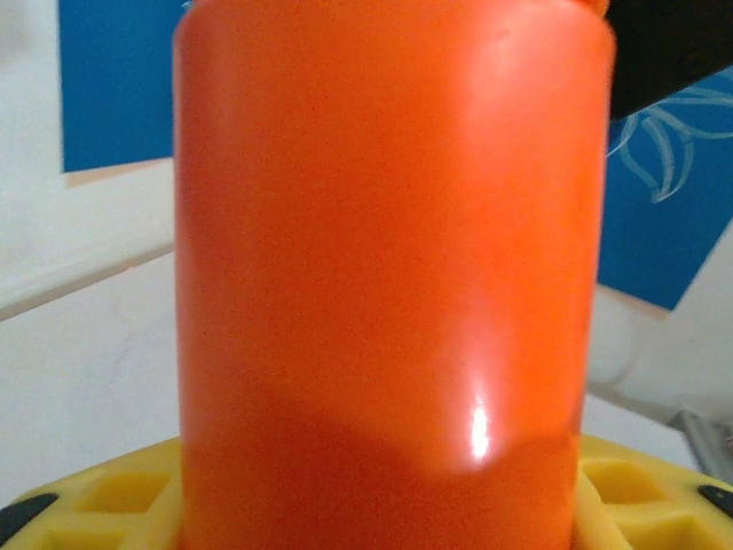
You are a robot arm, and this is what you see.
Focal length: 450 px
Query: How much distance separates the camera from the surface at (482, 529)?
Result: 0.050m
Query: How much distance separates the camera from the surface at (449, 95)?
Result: 0.044m
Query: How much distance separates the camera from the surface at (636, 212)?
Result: 0.547m
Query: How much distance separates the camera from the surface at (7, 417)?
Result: 0.334m
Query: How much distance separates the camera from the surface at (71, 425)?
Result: 0.342m
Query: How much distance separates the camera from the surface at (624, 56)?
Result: 0.108m
